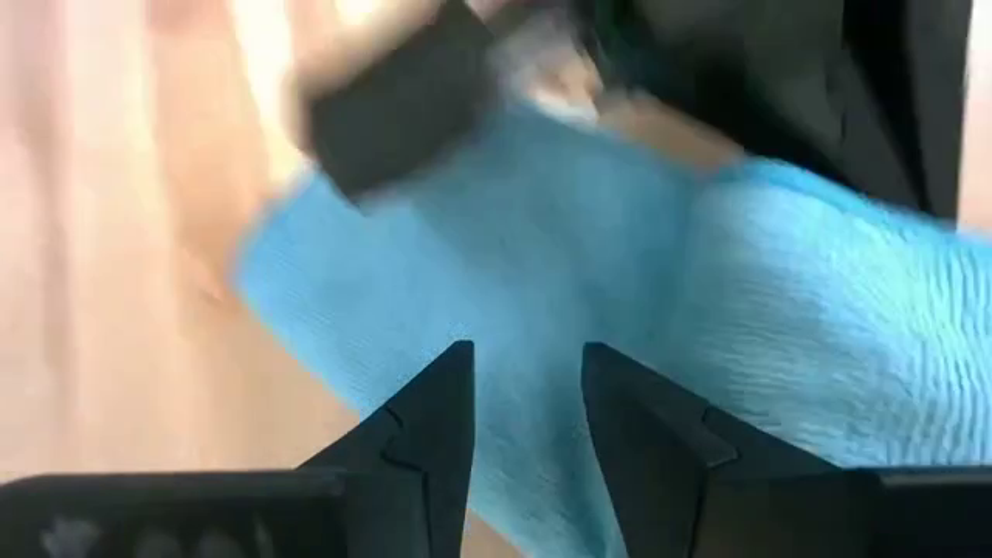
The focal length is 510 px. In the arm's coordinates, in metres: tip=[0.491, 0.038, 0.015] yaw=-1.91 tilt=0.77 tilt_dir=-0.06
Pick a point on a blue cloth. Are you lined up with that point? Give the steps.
Blue cloth: pixel (797, 296)
Spot straight below the gripper: (552, 373)
Gap right in the picture ≈ 0.049 m
Gap up in the picture ≈ 0.007 m
Picture right, in the arm's axes = (cos(yaw), sin(yaw)) = (cos(-1.91), sin(-1.91)) = (-0.333, -0.943)
Picture up, in the arm's axes = (-sin(yaw), cos(yaw)) = (0.943, -0.333)
Move = gap right × picture right + gap up × picture up = 0.049 × (-0.333, -0.943) + 0.007 × (0.943, -0.333) = (-0.010, -0.049) m
Goal = tip + move = (0.491, 0.038) + (-0.010, -0.049) = (0.481, -0.011) m
Distance to move = √((-0.010)² + (-0.049)²) = 0.050 m
Lined up (within 0.02 m)? 0.050 ≥ 0.02, so no
